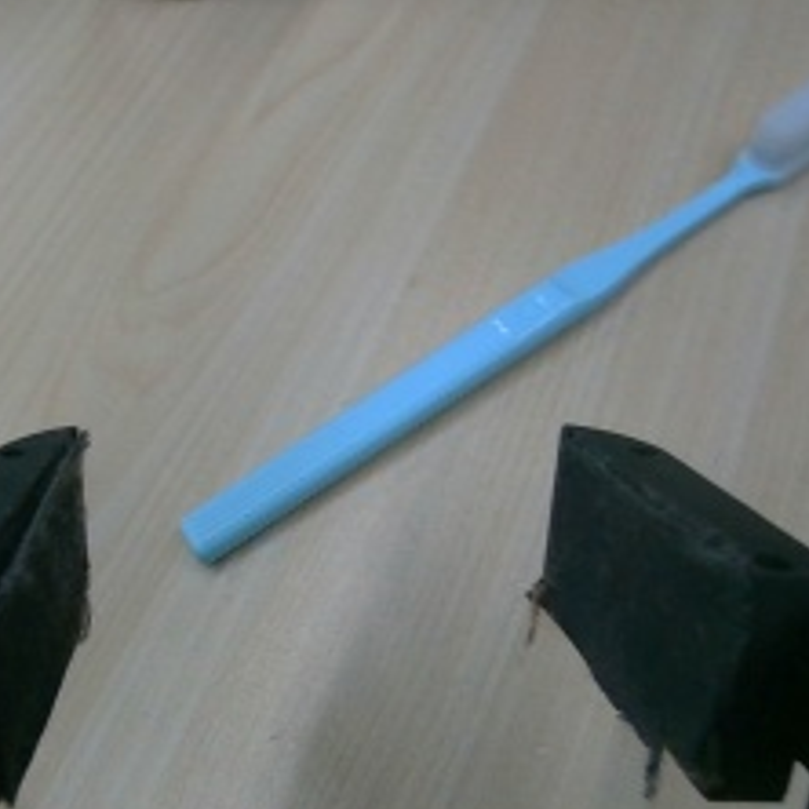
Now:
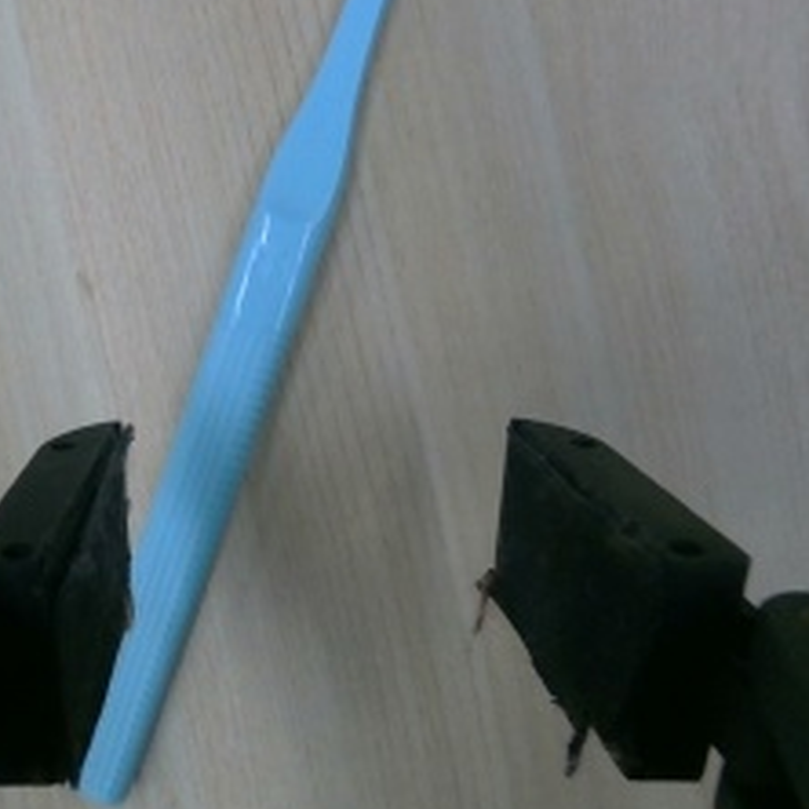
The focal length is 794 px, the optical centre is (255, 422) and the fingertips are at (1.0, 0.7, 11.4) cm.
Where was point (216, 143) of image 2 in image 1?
[542, 248]
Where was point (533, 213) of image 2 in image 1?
[728, 375]
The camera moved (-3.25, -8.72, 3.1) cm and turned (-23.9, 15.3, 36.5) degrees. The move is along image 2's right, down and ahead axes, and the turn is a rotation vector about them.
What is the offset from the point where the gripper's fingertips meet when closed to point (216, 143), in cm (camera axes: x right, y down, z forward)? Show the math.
In image 1: (542, 248)
Lens distortion: small
With the camera's turn undone = (542, 248) rotated by (23.9, -15.3, -36.5) degrees = (64, -229)
Parallax in y = -229 - 143 = -372 px
Pixels from centre = -229 - 422 = -651 px
Depth = (focal length * move down - pixels from centre * move ahead) / parallax = (794 * (-8.72) - (-651) * 3.1) / (-372) = (-6923.68 - (-2018.1)) / (-372) = -4905.58 / (-372) = 13.2 cm
Right of the camera = (x - centre x) * depth / focal length = (216 - 255) * 13.2 / 794 = -0.6 cm
Down from the camera = (y - centre y) * depth / focal length = (143 - 422) * 13.2 / 794 = -4.6 cm
From the fingertips = (right, down, depth) - fingertips = (-0.6, -4.6, 13.2) - (1.0, 0.7, 11.4) = (-1.6, -5.3, 1.8) cm
Between the fingers? no
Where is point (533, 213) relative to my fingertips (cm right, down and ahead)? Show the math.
In image 1: (728, 375)
Lens distortion: small
With the camera's turn undone = (728, 375) rotated by (23.9, -15.3, -36.5) degrees = (311, -185)
Parallax in y = -185 - 213 = -398 px
Pixels from centre = -185 - 422 = -607 px
Depth = (focal length * move down - pixels from centre * move ahead) / parallax = (794 * (-8.72) - (-607) * 3.1) / (-398) = (-6923.68 - (-1881.7)) / (-398) = -5041.98 / (-398) = 12.7 cm
Right of the camera = (x - centre x) * depth / focal length = (533 - 255) * 12.7 / 794 = 4.4 cm
Down from the camera = (y - centre y) * depth / focal length = (213 - 422) * 12.7 / 794 = -3.3 cm
From the fingertips = (right, down, depth) - fingertips = (4.4, -3.3, 12.7) - (1.0, 0.7, 11.4) = (3.4, -4.0, 1.3) cm
Between the fingers? no
